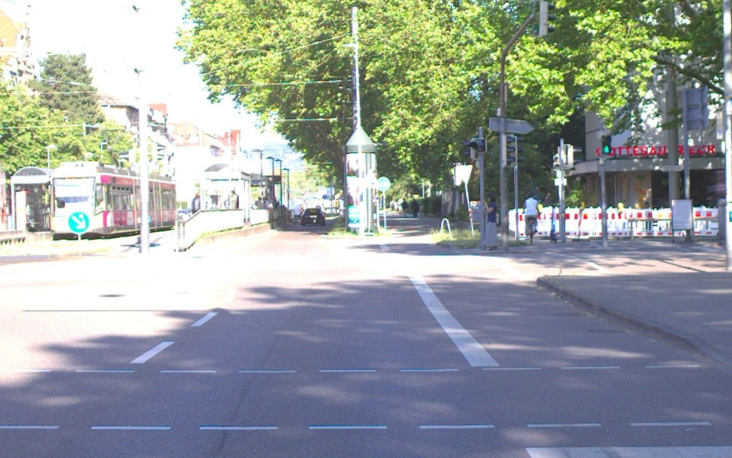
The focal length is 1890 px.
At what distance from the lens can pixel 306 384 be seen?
50.8 feet

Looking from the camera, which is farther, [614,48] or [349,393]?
[614,48]

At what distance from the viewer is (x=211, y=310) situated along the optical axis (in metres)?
27.0

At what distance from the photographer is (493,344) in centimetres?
2027

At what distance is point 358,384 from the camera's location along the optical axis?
50.8ft

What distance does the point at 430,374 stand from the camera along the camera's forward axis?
53.9ft

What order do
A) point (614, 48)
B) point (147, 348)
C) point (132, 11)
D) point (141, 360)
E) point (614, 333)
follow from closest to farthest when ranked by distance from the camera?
1. point (141, 360)
2. point (147, 348)
3. point (614, 333)
4. point (132, 11)
5. point (614, 48)

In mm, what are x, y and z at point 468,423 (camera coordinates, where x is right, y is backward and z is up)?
(693, -12816, -1306)

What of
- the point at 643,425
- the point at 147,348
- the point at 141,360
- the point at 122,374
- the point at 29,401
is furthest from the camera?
the point at 147,348

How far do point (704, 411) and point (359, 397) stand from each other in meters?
2.67

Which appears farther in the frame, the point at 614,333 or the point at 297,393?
the point at 614,333

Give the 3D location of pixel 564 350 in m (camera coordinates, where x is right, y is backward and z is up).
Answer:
(2.02, -19.19, -1.23)

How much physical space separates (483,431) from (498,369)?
4.45 meters

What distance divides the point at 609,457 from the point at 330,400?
3.62 m

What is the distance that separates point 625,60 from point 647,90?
10460mm

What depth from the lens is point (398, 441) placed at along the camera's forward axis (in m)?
11.9

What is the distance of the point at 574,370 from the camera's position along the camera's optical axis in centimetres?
1664

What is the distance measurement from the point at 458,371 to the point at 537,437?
4684mm

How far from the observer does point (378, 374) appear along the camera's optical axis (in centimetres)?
1645

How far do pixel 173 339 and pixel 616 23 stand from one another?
160 ft

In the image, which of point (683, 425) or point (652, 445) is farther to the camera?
point (683, 425)

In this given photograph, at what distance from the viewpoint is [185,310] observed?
27.0 meters

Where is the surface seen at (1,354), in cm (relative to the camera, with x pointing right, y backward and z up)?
(-357, -1855, -122)
